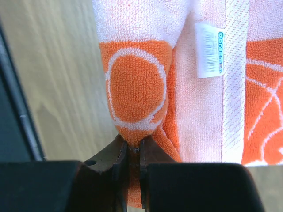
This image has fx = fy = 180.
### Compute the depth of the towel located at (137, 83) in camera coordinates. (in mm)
Depth: 103 millimeters.

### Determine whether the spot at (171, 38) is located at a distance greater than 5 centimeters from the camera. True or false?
True.

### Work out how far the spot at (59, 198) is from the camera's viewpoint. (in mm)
Approximately 30 millimeters.

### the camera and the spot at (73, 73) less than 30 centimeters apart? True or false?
True.

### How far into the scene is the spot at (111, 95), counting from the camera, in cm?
About 10.9 centimeters.

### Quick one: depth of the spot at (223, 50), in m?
The spot at (223, 50) sits about 0.145 meters away.

